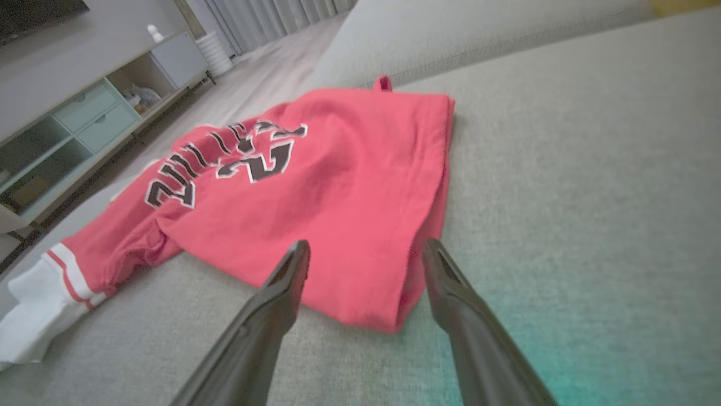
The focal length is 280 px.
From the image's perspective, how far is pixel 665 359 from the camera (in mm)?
81

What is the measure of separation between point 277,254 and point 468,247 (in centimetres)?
10.1

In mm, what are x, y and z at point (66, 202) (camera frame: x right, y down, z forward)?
(-1847, -144, 1666)

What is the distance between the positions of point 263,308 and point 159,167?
25.0cm

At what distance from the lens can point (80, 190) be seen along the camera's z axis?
1775 mm

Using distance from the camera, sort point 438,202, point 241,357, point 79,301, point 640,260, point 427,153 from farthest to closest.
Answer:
1. point 79,301
2. point 427,153
3. point 438,202
4. point 640,260
5. point 241,357

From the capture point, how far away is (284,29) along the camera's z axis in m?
3.057

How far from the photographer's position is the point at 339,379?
0.362 ft

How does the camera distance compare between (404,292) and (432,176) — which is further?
(432,176)

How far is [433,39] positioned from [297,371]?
0.488 m

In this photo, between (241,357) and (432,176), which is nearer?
(241,357)

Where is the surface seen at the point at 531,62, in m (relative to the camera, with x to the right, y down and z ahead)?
(0.140, -0.135, 0.225)

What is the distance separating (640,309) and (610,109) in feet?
0.403

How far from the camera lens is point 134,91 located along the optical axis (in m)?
2.061

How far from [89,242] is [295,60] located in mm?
2351

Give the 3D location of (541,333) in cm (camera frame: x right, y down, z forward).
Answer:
(6.3, 3.8, 9.7)

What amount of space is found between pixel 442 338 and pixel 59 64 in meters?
2.847

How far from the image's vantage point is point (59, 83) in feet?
5.662

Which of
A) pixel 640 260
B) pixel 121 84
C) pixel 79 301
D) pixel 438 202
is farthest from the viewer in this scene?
pixel 121 84

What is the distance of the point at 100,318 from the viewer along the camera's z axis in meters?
0.190

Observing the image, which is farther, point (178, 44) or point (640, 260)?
point (178, 44)

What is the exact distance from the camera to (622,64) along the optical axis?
182mm

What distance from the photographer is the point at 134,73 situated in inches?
83.20
